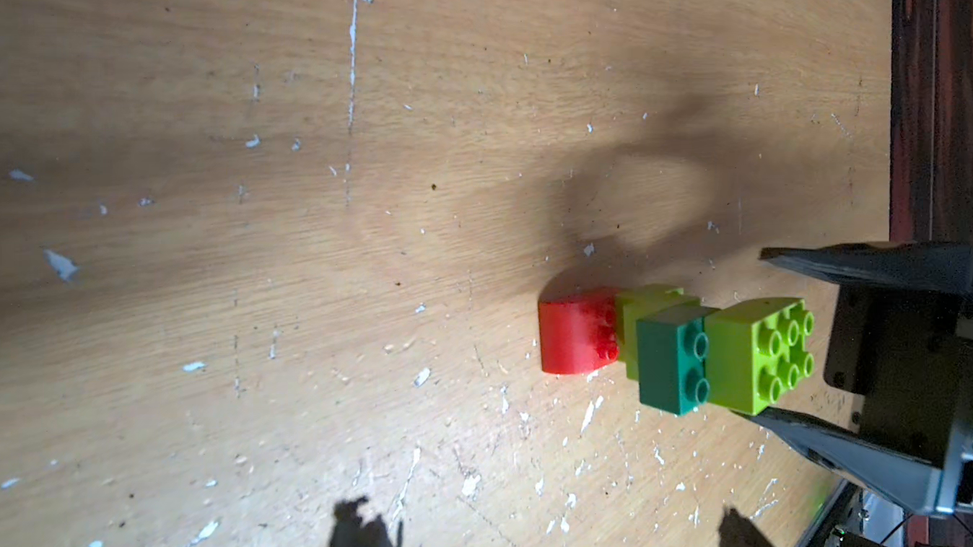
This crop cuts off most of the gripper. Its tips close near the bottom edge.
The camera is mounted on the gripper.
Query: Tell me whether the jaws would still fall short of the lime green studded brick seen at <758, 359> once pushed 0.04 m along their axis. (yes/no)
Result: yes
Query: Does the end effector need a leftward or rightward shift to align with the lime green studded brick seen at <758, 359>?
Result: right
